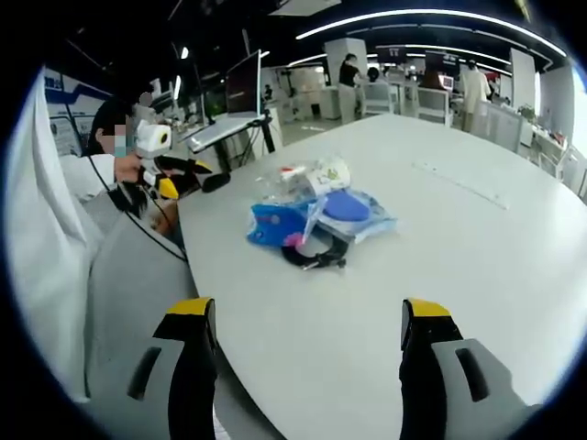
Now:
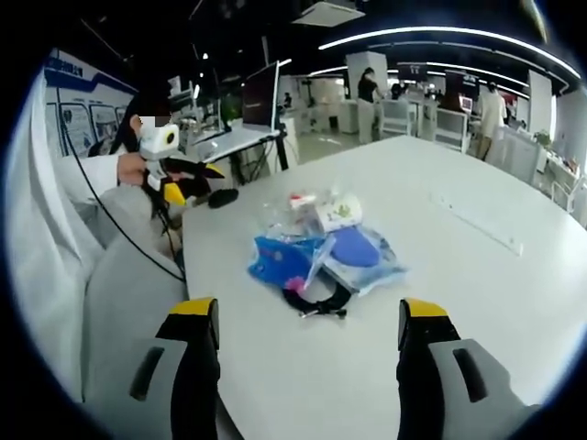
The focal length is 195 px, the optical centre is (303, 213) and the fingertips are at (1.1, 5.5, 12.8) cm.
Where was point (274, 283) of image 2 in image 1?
[273, 245]
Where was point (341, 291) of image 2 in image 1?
[338, 244]
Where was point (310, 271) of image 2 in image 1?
[306, 226]
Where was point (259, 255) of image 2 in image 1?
[256, 223]
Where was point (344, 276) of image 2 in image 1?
[339, 228]
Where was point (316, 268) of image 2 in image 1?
[312, 224]
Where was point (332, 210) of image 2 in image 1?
[321, 174]
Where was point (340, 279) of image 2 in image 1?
[336, 231]
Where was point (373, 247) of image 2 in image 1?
[363, 205]
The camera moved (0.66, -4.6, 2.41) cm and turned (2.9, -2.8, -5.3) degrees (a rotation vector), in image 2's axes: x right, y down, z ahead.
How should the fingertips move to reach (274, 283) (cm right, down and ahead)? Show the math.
Match in image 1: (273, 245)
Lens distortion: too large to triangulate
Estimated depth ≈ 28.8 cm
Right of the camera ≈ -4.5 cm
Down from the camera ≈ 10.9 cm
From the fingertips = (right, down, depth) − fingertips = (-4.5, 10.9, 28.8) − (1.1, 5.5, 12.8) = (-5.6, 5.4, 16.0) cm
Would the fingertips close on that exact spot? no
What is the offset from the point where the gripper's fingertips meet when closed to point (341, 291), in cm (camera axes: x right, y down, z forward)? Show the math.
Match in image 1: (338, 244)
Lens distortion: too large to triangulate
Estimated depth ≈ 26.3 cm
Right of the camera ≈ 5.5 cm
Down from the camera ≈ 11.4 cm
From the fingertips = (right, down, depth) − fingertips = (5.5, 11.4, 26.3) − (1.1, 5.5, 12.8) = (4.4, 5.9, 13.5) cm
Would the fingertips close on that exact spot? no
